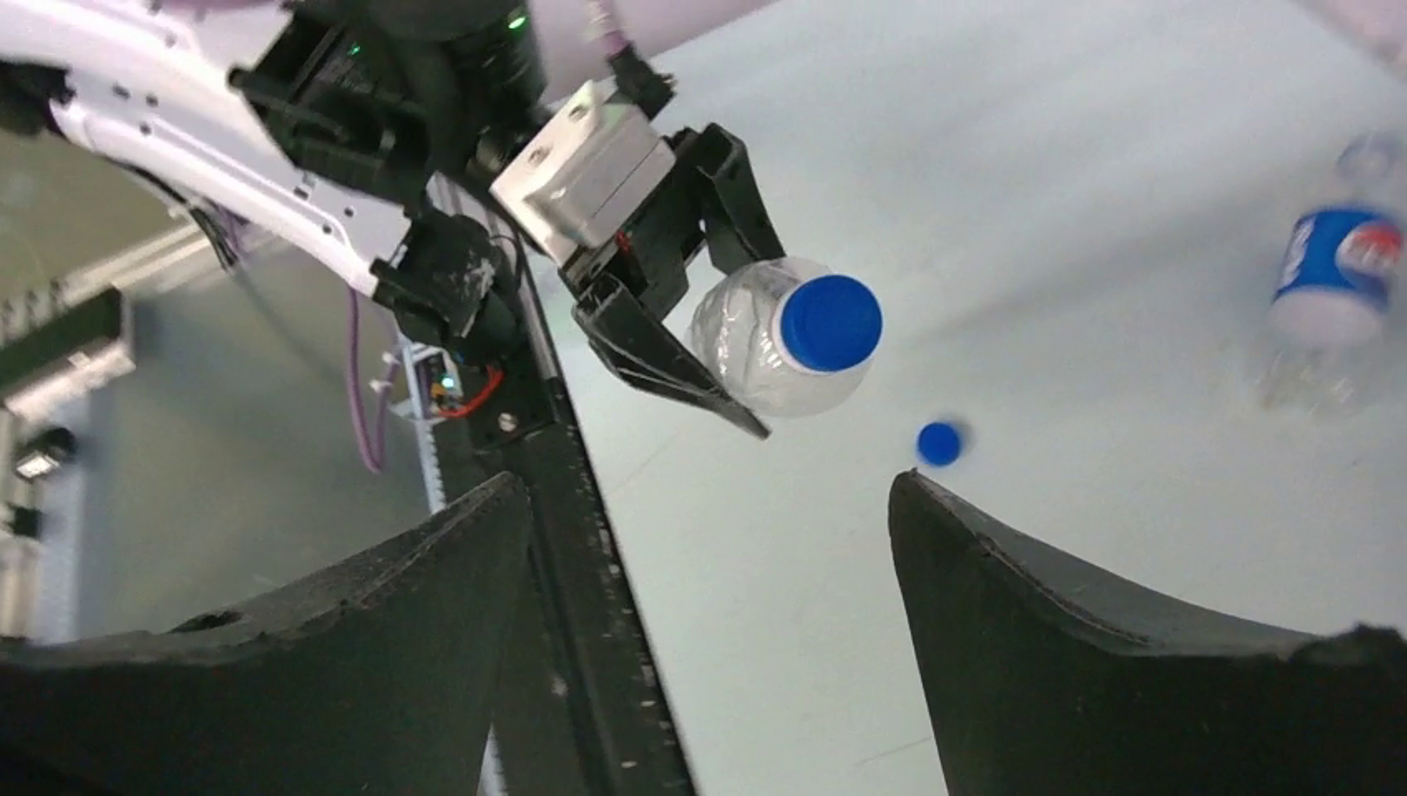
Question: teleop here, will the blue cap at (833, 319) fit between the pads at 6 centimetres open? Write 1 for yes and 0 for no.
Answer: 1

Question: Find the depth of the blue-red-white Pepsi label at (1346, 241). A rough figure will do.
Answer: 46 centimetres.

